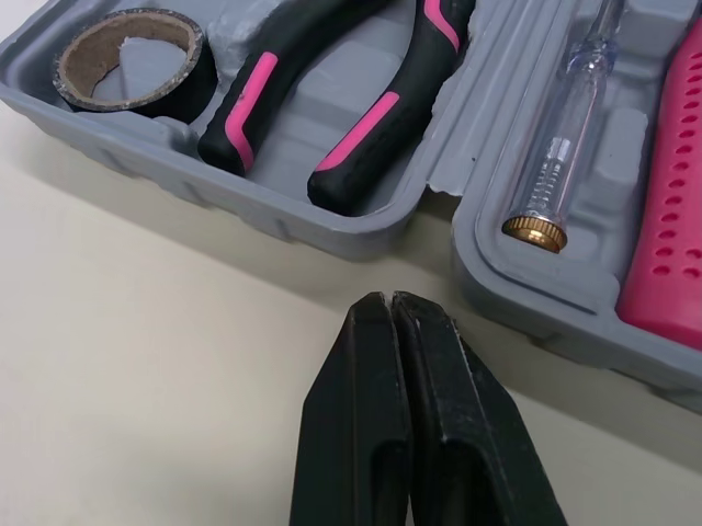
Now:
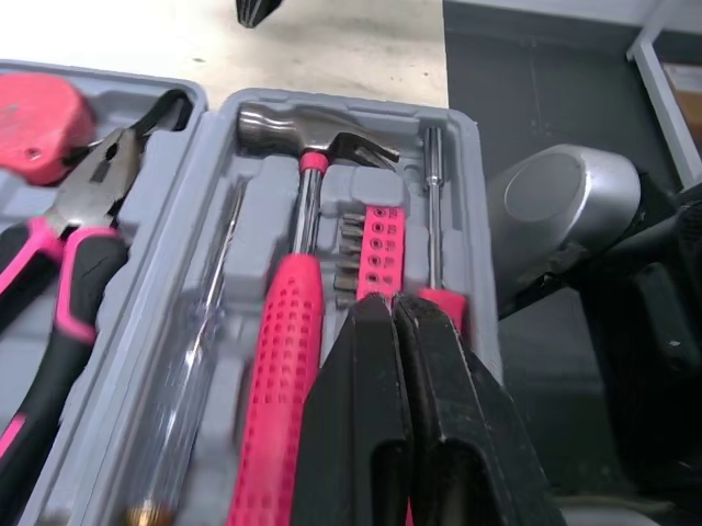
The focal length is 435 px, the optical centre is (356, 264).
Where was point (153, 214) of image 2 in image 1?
out of view
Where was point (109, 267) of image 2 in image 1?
out of view
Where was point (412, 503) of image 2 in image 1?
on the gripper
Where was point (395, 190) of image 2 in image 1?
out of view
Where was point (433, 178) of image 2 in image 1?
out of view
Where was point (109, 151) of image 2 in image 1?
out of view
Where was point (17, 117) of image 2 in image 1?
out of view
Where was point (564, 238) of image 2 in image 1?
out of view
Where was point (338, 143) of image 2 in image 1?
out of view
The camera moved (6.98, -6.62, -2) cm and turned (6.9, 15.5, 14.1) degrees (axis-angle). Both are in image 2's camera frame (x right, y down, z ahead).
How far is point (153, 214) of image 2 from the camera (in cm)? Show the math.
Match in image 1: out of view, so can't triangulate
Depth ≈ 16.8 cm
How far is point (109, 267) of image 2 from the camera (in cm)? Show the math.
Match in image 1: out of view, so can't triangulate
Depth ≈ 15.6 cm
